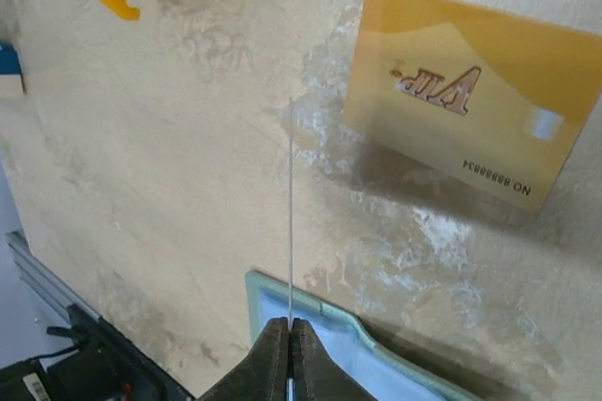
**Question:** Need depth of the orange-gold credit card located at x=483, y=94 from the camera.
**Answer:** 6 inches

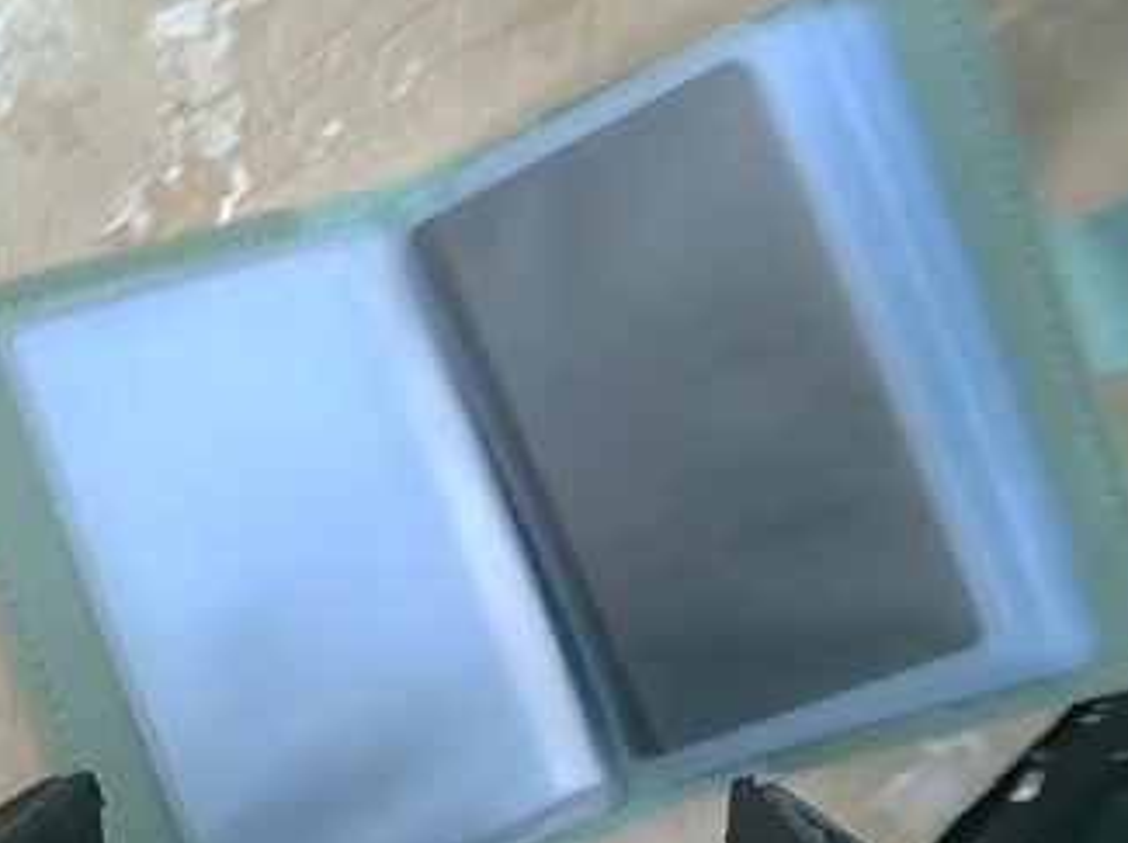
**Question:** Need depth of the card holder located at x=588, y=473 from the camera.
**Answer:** 7 inches

